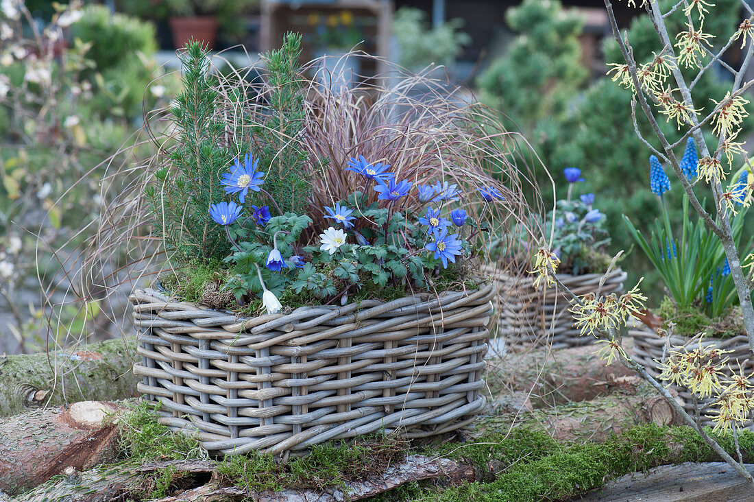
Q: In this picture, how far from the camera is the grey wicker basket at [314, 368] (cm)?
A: Maybe 95.0 centimetres.
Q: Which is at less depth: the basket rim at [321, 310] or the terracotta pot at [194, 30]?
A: The closer one is the basket rim.
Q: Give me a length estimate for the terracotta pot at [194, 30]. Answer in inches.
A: Maybe 7.6 inches.
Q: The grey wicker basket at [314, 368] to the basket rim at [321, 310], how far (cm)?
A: Around 6.0 centimetres.
